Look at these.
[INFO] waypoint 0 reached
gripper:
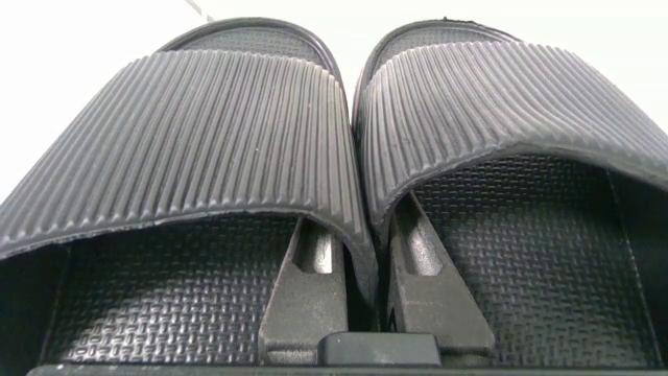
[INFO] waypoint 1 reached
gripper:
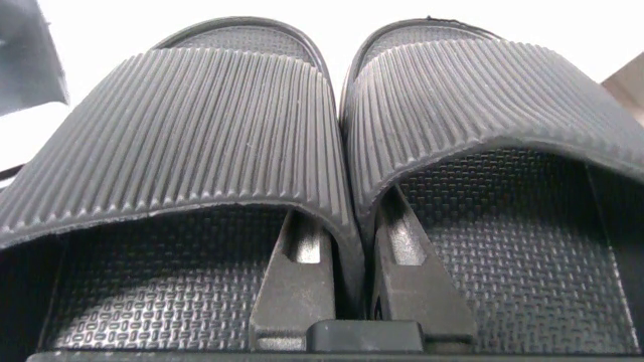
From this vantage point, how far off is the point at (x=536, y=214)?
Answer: 126 millimetres.
